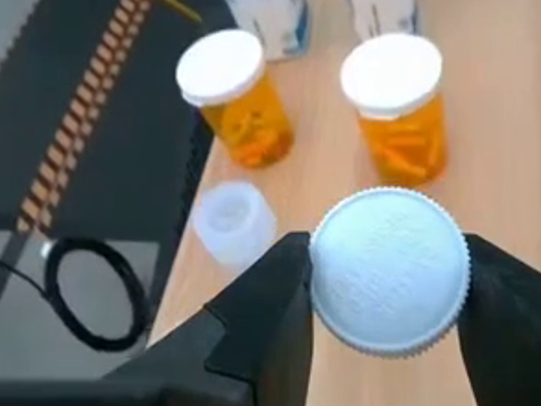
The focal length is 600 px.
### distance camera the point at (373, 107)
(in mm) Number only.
248

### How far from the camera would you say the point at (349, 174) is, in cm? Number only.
31

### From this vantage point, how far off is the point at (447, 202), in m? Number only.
0.28

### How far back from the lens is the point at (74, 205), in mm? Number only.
1743

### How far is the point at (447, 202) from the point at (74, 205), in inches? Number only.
63

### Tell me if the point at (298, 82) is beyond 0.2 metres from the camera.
yes

